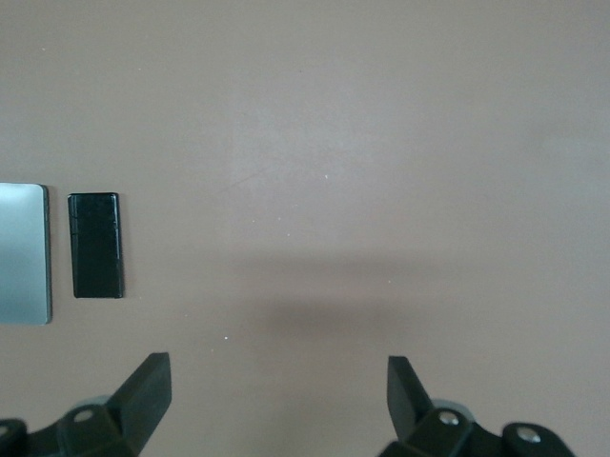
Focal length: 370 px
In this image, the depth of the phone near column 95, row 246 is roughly 55 centimetres.
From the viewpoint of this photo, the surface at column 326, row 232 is 54 centimetres away.
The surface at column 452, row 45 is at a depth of 51 centimetres.
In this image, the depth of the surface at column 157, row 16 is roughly 52 centimetres.
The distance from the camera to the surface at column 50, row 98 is 53 centimetres.
